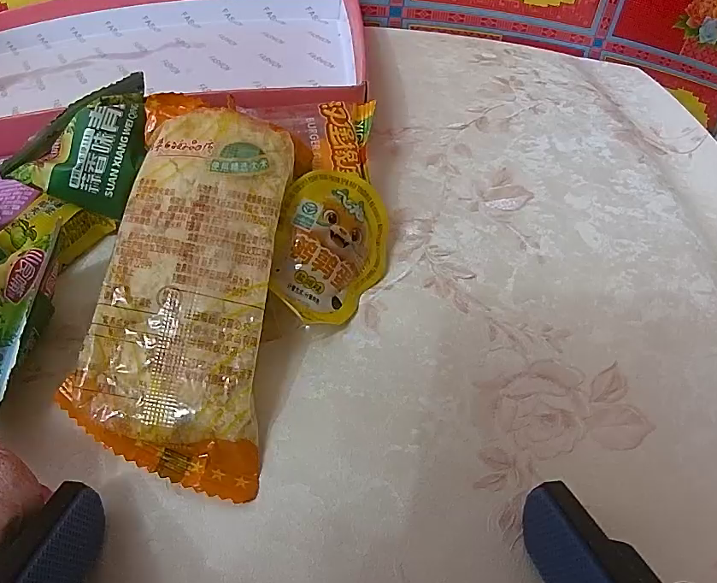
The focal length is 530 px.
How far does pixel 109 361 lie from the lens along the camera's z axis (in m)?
0.110

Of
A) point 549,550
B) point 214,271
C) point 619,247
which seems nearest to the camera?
point 549,550

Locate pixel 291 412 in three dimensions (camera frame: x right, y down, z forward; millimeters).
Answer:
(-16, 30, 127)

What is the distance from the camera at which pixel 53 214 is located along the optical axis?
0.146 meters

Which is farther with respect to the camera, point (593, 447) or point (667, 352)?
point (667, 352)

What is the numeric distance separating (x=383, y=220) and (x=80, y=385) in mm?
97

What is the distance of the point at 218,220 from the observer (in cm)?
12.4

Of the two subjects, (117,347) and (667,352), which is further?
(667,352)

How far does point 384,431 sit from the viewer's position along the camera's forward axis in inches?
4.96

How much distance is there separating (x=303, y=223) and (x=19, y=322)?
0.081m

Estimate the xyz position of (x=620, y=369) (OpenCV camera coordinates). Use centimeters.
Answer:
(7.8, 2.1, 14.1)

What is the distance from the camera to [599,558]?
7.7 cm

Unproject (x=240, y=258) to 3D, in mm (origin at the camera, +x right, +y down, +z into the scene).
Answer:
(-28, -8, 123)

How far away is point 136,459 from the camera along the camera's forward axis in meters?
0.109

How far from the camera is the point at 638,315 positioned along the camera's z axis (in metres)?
0.154

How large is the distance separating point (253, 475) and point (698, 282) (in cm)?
16.6

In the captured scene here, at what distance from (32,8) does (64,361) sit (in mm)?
295

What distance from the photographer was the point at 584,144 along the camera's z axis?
0.220 metres

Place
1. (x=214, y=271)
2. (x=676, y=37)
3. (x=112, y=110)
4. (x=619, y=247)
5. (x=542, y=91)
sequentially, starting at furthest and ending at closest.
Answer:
(x=676, y=37) → (x=542, y=91) → (x=619, y=247) → (x=112, y=110) → (x=214, y=271)

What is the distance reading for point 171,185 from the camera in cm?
12.5

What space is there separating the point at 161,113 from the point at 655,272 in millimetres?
172

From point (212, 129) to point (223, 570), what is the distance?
0.363ft

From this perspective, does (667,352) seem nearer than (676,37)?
Yes
